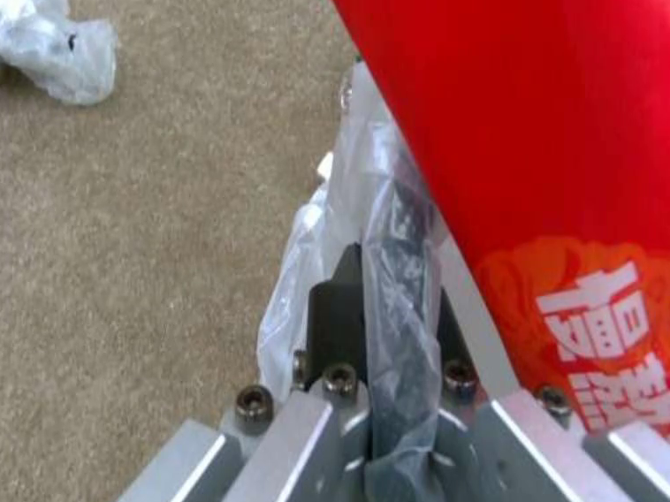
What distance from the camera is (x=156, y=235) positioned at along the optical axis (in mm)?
368

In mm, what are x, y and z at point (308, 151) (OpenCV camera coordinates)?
(-27, -73, 429)

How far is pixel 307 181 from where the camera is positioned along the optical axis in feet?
1.37

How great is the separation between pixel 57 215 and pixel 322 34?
299 mm

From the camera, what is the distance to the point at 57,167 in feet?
1.21

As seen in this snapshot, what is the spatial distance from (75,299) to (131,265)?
4.6 cm

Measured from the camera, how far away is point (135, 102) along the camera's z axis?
1.333 ft

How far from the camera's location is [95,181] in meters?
0.37

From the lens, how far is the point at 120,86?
409 millimetres

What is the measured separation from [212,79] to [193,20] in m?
0.06

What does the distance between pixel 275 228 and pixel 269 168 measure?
49 mm

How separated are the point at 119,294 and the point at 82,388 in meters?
0.06

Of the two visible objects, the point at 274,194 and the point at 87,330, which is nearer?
the point at 87,330

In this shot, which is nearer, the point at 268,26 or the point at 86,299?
the point at 86,299

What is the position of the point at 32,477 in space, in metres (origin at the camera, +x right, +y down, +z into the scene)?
(-0.213, 0.120, 0.291)

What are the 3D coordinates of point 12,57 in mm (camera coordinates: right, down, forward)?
(-260, -117, 345)

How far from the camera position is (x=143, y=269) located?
1.167ft

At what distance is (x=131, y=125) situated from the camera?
1.305 ft

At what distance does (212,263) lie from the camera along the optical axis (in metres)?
0.37

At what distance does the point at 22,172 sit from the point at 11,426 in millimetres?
161

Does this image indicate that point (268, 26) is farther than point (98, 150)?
Yes
